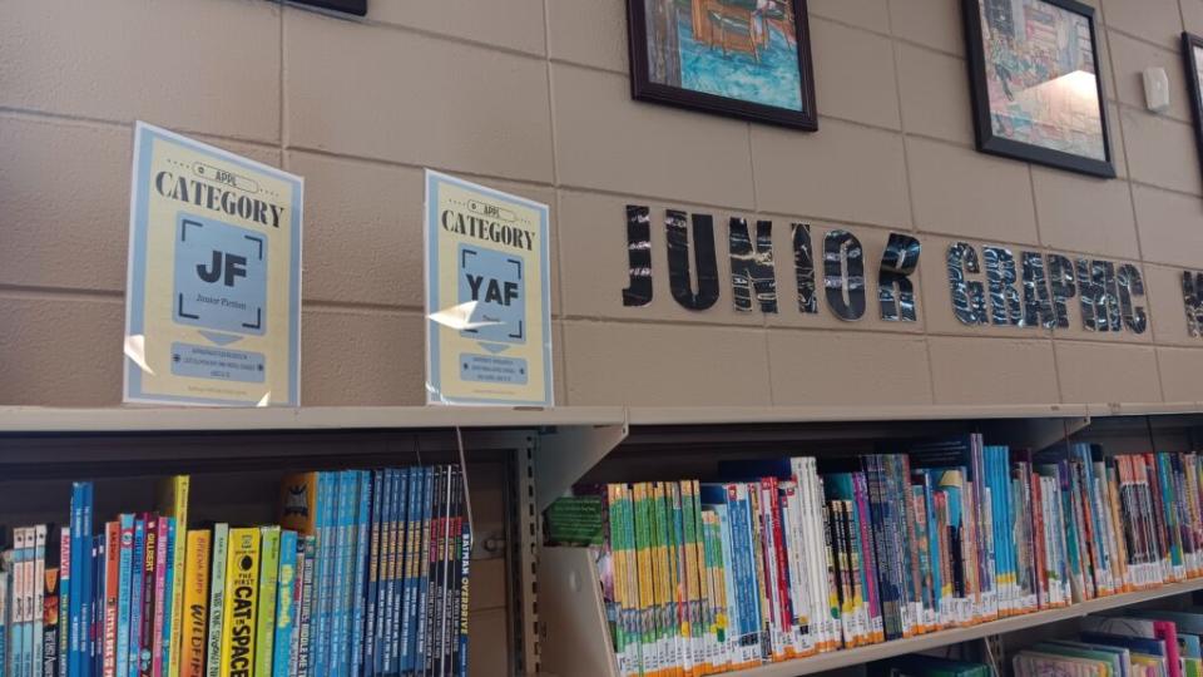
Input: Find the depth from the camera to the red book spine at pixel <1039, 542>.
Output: Roughly 1993 millimeters.
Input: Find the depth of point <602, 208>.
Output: Roughly 1933 millimeters.
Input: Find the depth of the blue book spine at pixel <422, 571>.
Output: Roughly 1465 millimeters.
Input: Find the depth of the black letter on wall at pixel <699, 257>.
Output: Roughly 2008 millimeters.
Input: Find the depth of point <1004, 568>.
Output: Roughly 1937 millimeters.
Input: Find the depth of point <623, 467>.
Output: Roughly 1900 millimeters.
